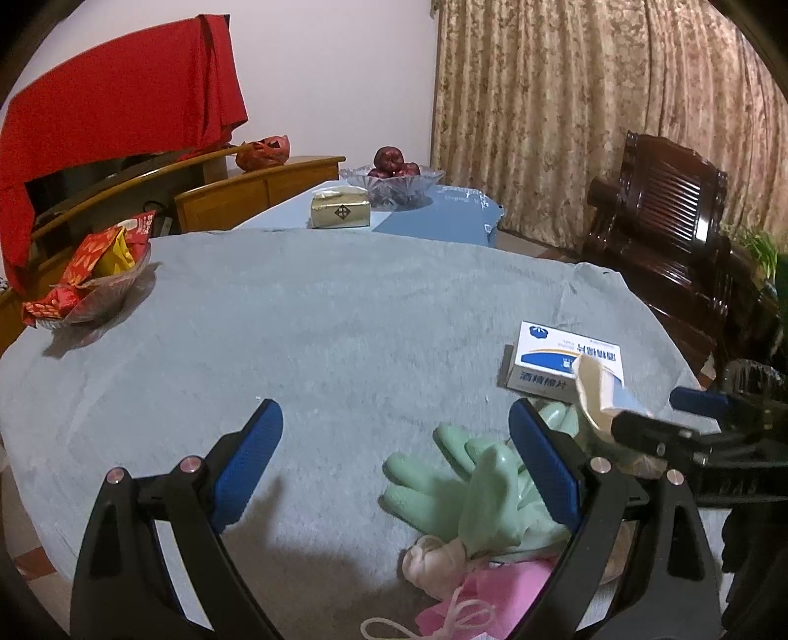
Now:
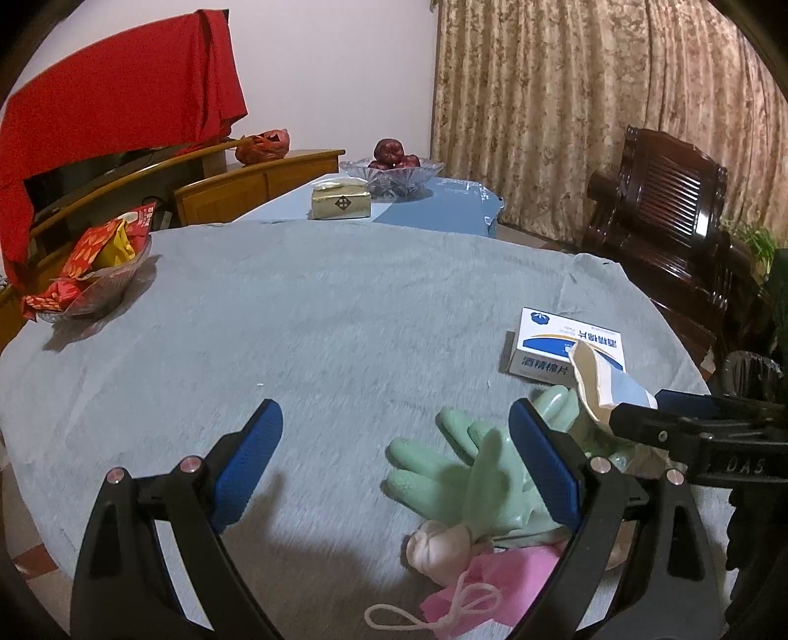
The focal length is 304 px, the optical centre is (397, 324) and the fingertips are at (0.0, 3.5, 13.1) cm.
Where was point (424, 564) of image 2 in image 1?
[420, 578]
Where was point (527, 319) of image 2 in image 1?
[525, 333]
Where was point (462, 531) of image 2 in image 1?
[457, 547]
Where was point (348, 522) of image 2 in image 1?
[347, 534]
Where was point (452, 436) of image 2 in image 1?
[449, 452]
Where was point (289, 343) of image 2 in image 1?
[290, 354]
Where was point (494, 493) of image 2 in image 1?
[490, 508]
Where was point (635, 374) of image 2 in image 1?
[634, 386]
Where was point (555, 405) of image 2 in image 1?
[554, 421]
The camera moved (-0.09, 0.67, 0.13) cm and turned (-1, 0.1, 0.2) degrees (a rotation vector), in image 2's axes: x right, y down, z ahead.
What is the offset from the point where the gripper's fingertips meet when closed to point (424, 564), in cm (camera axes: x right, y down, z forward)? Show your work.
Match in image 1: (420, 578)
Lens distortion: too large to triangulate
Depth ~ 11.4 cm
Right of the camera ~ 1.4 cm
Down from the camera ~ 11.8 cm
Offset = (right, down, depth) - fingertips = (1.4, 11.8, 11.4) - (0.0, 3.5, 13.1) = (1.4, 8.3, -1.7) cm
Would the fingertips close on that exact spot? no
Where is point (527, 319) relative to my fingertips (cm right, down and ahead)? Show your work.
Match in image 1: (525, 333)
Lens distortion: small
With the camera's turn undone = (525, 333) rotated by (1, -0.1, -0.2) degrees = (524, 327)
Shift in y = 327 - 319 = 8 px, too small to triangulate
Depth ~ 24.6 cm
Right of the camera ~ 11.2 cm
Down from the camera ~ -0.4 cm
Offset = (right, down, depth) - fingertips = (11.2, -0.4, 24.6) - (0.0, 3.5, 13.1) = (11.2, -3.9, 11.5) cm
Would the fingertips close on that exact spot? no
